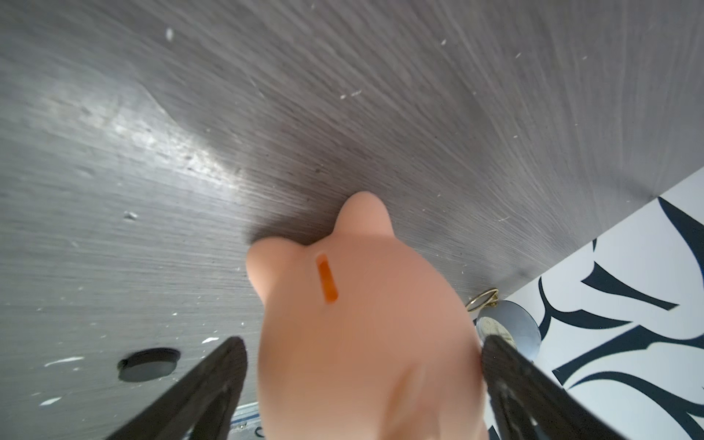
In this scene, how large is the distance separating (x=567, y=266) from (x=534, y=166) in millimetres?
459

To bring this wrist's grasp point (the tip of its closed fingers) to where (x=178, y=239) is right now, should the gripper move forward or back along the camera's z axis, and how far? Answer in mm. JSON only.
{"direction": "forward", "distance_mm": 21}

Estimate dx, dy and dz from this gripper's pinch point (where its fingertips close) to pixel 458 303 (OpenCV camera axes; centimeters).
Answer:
(4.3, -1.3, 1.1)

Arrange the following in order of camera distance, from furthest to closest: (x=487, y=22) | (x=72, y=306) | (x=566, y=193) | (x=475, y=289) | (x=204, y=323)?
(x=475, y=289), (x=566, y=193), (x=204, y=323), (x=72, y=306), (x=487, y=22)

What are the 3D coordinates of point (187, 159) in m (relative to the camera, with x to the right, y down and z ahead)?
(-0.065, -0.019, 0.094)

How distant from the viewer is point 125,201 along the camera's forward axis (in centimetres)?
9.6

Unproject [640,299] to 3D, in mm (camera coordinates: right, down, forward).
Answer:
(495, 146, 431)

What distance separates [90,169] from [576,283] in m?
0.690

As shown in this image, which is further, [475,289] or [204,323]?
[475,289]

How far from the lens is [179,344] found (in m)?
0.179

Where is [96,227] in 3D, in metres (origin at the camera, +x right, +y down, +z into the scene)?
(-0.106, 0.006, 0.099)

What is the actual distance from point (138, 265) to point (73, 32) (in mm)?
94

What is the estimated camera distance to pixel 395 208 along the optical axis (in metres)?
0.162

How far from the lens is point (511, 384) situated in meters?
0.077

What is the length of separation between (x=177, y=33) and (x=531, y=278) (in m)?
0.578

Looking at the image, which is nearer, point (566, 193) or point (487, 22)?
point (487, 22)

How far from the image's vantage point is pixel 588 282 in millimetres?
484

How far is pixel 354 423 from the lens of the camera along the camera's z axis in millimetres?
77

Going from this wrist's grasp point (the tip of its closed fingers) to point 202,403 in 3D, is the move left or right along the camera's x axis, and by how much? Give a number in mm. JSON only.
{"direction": "left", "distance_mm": 46}

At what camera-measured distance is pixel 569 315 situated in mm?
494

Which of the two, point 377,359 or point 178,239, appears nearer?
point 377,359

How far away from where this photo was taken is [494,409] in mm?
87

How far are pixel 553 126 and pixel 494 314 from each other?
321 millimetres

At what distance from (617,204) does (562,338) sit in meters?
0.289

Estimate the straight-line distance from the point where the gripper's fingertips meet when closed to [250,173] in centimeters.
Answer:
8.2

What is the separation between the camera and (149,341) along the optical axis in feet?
0.537

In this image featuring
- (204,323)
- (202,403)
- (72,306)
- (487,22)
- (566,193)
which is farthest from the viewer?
(566,193)
